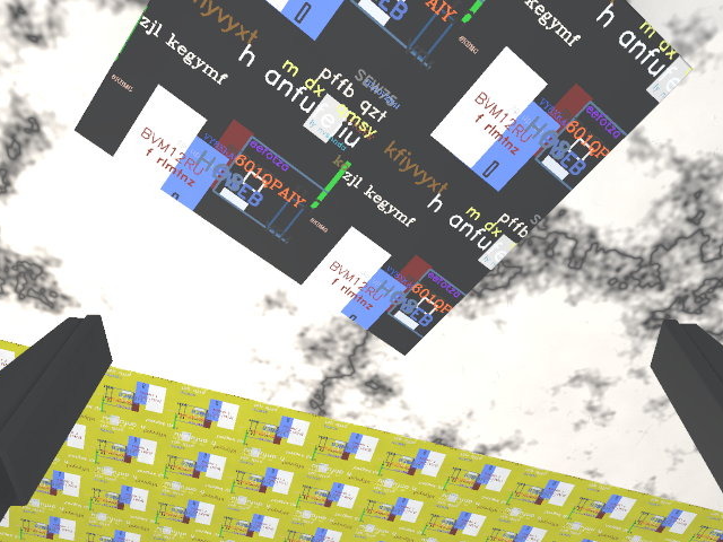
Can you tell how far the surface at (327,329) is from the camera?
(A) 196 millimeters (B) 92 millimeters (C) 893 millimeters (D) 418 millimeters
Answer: (D) 418 millimeters
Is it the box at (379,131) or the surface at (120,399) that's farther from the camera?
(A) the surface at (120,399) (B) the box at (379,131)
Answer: (A) the surface at (120,399)
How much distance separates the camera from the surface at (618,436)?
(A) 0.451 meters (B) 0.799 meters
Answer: (A) 0.451 meters
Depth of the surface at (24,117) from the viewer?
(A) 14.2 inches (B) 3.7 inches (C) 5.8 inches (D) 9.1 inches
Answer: (A) 14.2 inches
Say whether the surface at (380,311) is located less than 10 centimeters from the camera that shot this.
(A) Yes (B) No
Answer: (B) No
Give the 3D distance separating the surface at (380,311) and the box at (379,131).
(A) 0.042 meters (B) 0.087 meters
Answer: (B) 0.087 meters
